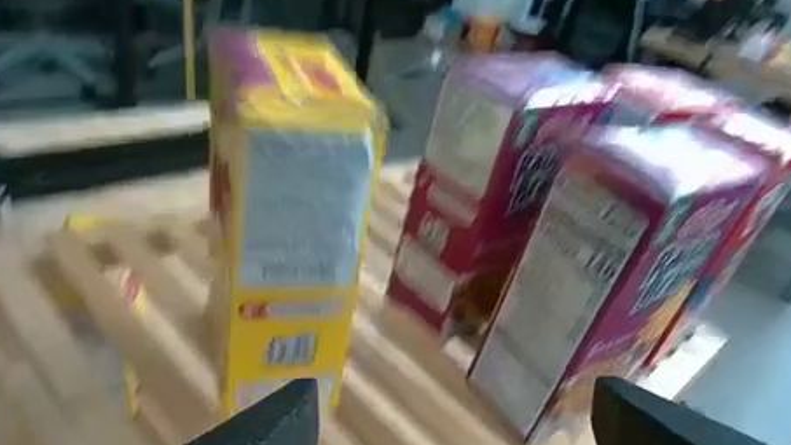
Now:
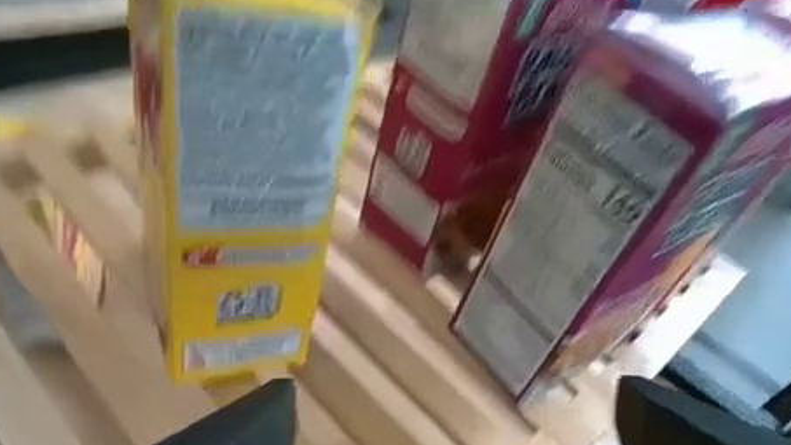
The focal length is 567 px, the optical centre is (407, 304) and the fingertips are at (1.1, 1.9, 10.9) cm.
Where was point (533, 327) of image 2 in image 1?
[536, 375]
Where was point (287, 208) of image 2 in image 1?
[322, 270]
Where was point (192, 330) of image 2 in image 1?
[244, 372]
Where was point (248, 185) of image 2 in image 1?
[292, 252]
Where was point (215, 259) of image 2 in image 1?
[264, 312]
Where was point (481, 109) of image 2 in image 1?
[487, 200]
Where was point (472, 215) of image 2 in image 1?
[482, 287]
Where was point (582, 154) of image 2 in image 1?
[568, 229]
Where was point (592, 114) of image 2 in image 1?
[573, 199]
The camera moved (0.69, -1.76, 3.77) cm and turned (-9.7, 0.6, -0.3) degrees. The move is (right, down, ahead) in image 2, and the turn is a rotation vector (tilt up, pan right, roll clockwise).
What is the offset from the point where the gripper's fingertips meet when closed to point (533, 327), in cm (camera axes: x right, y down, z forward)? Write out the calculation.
Same point in image 1: (536, 375)
Lens distortion: small
Corrected for the turn = (536, 375) rotated by (9.7, -0.6, 0.3) degrees = (529, 279)
Parallax in y = 279 − 327 = -48 px
Pixels from centre = 279 − 304 = -25 px
Depth = (focal length × move down − pixels from centre × move ahead) / parallax = (567 × (-1.76) − (-25) × 3.77) / (-48) = (-997.92 − (-94.25)) / (-48) = -903.67 / (-48) = 18.8 cm
Right of the camera = (x − centre x) × depth / focal length = (533 − 407) × 18.8 / 567 = 4.2 cm
Down from the camera = (y − centre y) × depth / focal length = (327 − 304) × 18.8 / 567 = 0.8 cm
From the fingertips = (right, down, depth) − fingertips = (4.2, 0.8, 18.8) − (1.1, 1.9, 10.9) = (3.1, -1.1, 7.9) cm
Between the fingers? no
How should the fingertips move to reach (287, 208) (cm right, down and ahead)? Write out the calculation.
Same point in image 1: (322, 270)
Lens distortion: small
Corrected for the turn = (322, 270) rotated by (9.7, -0.6, 0.3) degrees = (314, 171)
Parallax in y = 171 − 208 = -37 px
Pixels from centre = 171 − 304 = -133 px
Depth = (focal length × move down − pixels from centre × move ahead) / parallax = (567 × (-1.76) − (-133) × 3.77) / (-37) = (-997.92 − (-501.41)) / (-37) = -496.51 / (-37) = 13.4 cm
Right of the camera = (x − centre x) × depth / focal length = (287 − 407) × 13.4 / 567 = -2.8 cm
Down from the camera = (y − centre y) × depth / focal length = (208 − 304) × 13.4 / 567 = -2.3 cm
From the fingertips = (right, down, depth) − fingertips = (-2.8, -2.3, 13.4) − (1.1, 1.9, 10.9) = (-3.9, -4.2, 2.5) cm
Between the fingers? no
